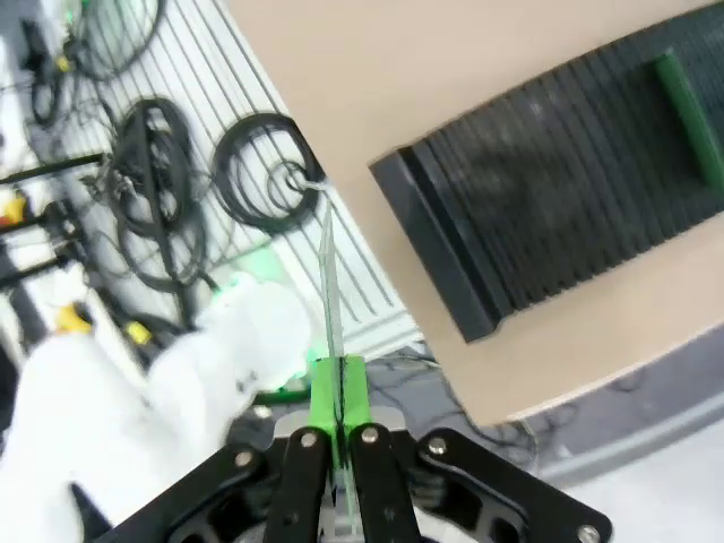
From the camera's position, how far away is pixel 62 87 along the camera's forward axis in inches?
25.04

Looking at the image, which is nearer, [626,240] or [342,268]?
[626,240]

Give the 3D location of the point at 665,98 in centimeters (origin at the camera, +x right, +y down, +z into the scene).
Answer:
(26.0, -15.6, 25.8)

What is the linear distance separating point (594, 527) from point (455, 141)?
0.32 meters

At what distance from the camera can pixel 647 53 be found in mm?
250

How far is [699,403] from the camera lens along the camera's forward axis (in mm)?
1175

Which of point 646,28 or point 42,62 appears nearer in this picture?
point 646,28

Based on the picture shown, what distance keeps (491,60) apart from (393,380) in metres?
1.27

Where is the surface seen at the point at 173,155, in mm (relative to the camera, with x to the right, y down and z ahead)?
(-294, -195, 571)

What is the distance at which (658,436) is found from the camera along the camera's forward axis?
4.033ft

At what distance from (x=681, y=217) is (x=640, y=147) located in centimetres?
7.4

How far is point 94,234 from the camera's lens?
0.71 meters

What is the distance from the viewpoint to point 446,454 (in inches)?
3.76

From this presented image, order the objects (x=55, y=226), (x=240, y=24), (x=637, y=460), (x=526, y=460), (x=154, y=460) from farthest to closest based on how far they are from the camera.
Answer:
(x=526, y=460) → (x=637, y=460) → (x=55, y=226) → (x=240, y=24) → (x=154, y=460)

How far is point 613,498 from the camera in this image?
1.14 metres

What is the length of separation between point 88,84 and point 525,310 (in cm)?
85.1

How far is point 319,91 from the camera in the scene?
369 mm

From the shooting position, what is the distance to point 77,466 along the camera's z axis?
27.3 cm

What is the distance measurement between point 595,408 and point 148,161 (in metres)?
1.59

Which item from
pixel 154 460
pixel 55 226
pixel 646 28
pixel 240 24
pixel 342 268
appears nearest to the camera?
pixel 646 28

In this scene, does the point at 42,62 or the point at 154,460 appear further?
the point at 42,62

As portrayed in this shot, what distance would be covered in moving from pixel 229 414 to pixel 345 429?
0.37 meters

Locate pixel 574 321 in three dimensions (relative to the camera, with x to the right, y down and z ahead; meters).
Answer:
(0.205, 0.040, 0.361)
